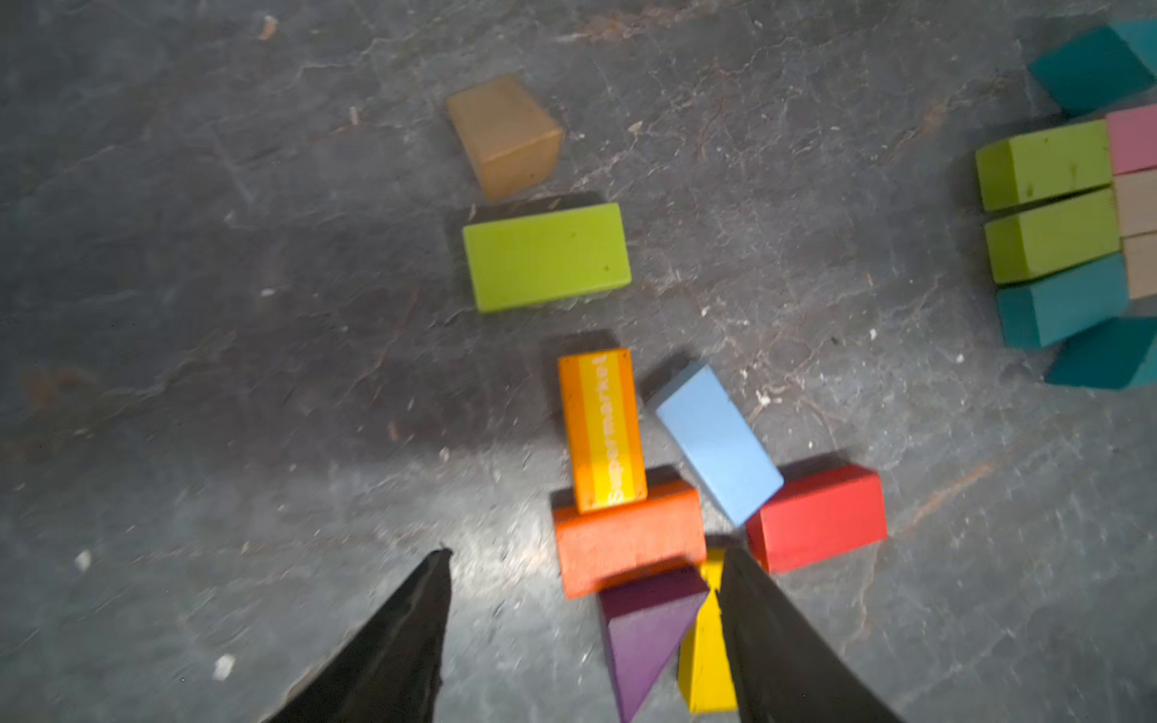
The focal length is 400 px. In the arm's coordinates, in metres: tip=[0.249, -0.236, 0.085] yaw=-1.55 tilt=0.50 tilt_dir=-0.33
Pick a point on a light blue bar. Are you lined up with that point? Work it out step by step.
Light blue bar: pixel (716, 440)
Going straight down, the gripper lands at: (550, 477)
Error right in the picture ≈ 0.066 m
Error up in the picture ≈ 0.016 m
Picture right, in the arm's axes = (cos(yaw), sin(yaw)) = (cos(-1.55), sin(-1.55)) = (0.021, -1.000)
Picture up, in the arm's axes = (-sin(yaw), cos(yaw)) = (1.000, 0.021)
Move = error right × picture right + error up × picture up = 0.066 × (0.021, -1.000) + 0.016 × (1.000, 0.021) = (0.017, -0.066) m
Goal = tip + move = (0.249, -0.236) + (0.017, -0.066) = (0.266, -0.302) m
Length of the move = √(0.017² + (-0.066)²) = 0.068 m
Lined up (within 0.02 m)? 0.068 ≥ 0.02, so no
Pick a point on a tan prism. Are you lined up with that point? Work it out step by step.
Tan prism: pixel (505, 135)
Going straight down, the gripper lands at: (550, 477)
Error right in the picture ≈ -0.019 m
Error up in the picture ≈ 0.114 m
Picture right, in the arm's axes = (cos(yaw), sin(yaw)) = (cos(-1.55), sin(-1.55)) = (0.021, -1.000)
Picture up, in the arm's axes = (-sin(yaw), cos(yaw)) = (1.000, 0.021)
Move = error right × picture right + error up × picture up = -0.019 × (0.021, -1.000) + 0.114 × (1.000, 0.021) = (0.114, 0.021) m
Goal = tip + move = (0.249, -0.236) + (0.114, 0.021) = (0.363, -0.215) m
Length of the move = √(0.114² + 0.021²) = 0.116 m
Lined up (within 0.02 m)? 0.116 ≥ 0.02, so no
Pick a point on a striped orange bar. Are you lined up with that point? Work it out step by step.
Striped orange bar: pixel (603, 431)
Going straight down, the gripper lands at: (550, 477)
Error right in the picture ≈ 0.018 m
Error up in the picture ≈ 0.021 m
Picture right, in the arm's axes = (cos(yaw), sin(yaw)) = (cos(-1.55), sin(-1.55)) = (0.021, -1.000)
Picture up, in the arm's axes = (-sin(yaw), cos(yaw)) = (1.000, 0.021)
Move = error right × picture right + error up × picture up = 0.018 × (0.021, -1.000) + 0.021 × (1.000, 0.021) = (0.021, -0.018) m
Goal = tip + move = (0.249, -0.236) + (0.021, -0.018) = (0.270, -0.254) m
Length of the move = √(0.021² + (-0.018)²) = 0.028 m
Lined up (within 0.02 m)? 0.028 ≥ 0.02, so no
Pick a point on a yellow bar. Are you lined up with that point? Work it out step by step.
Yellow bar: pixel (704, 657)
Going straight down, the gripper lands at: (550, 477)
Error right in the picture ≈ 0.063 m
Error up in the picture ≈ -0.070 m
Picture right, in the arm's axes = (cos(yaw), sin(yaw)) = (cos(-1.55), sin(-1.55)) = (0.021, -1.000)
Picture up, in the arm's axes = (-sin(yaw), cos(yaw)) = (1.000, 0.021)
Move = error right × picture right + error up × picture up = 0.063 × (0.021, -1.000) + (-0.070) × (1.000, 0.021) = (-0.069, -0.064) m
Goal = tip + move = (0.249, -0.236) + (-0.069, -0.064) = (0.180, -0.300) m
Length of the move = √((-0.069)² + (-0.064)²) = 0.094 m
Lined up (within 0.02 m)? 0.094 ≥ 0.02, so no
